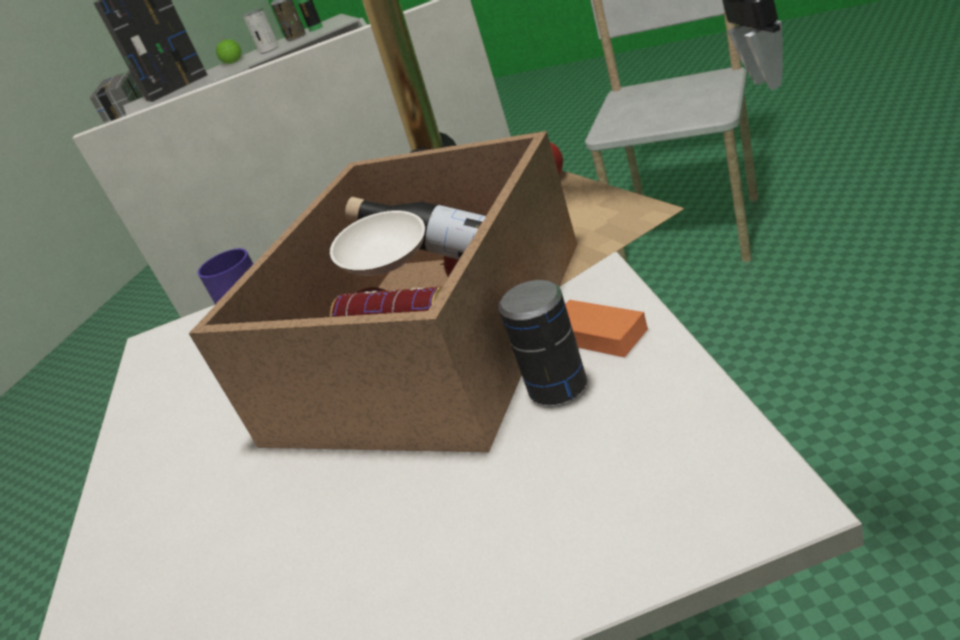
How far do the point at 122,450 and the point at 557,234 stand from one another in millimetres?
623

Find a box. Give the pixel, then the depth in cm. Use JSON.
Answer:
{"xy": [606, 327], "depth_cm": 90.0}

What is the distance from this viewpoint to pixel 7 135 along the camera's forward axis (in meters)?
3.341

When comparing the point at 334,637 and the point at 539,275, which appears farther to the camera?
the point at 539,275

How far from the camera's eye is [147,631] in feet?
2.515

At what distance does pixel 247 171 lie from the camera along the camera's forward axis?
5.063 ft

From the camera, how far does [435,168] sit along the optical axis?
3.628 ft

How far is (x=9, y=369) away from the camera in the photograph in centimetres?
329.2

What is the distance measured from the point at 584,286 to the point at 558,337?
235 millimetres

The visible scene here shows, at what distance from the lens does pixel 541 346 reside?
809mm

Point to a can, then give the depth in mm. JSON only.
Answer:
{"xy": [543, 342], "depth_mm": 807}

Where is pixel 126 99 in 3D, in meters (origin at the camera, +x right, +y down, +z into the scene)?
(-1.124, -0.701, 2.585)

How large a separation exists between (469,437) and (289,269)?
34.1 cm

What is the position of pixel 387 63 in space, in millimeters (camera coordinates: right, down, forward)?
(-126, -349, 1104)

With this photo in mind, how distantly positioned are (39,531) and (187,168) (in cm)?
149.6

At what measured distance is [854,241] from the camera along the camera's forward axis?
7.830 ft

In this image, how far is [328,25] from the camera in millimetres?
2593

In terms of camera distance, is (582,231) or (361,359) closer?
(361,359)

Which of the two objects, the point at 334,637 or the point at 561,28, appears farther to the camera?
the point at 561,28
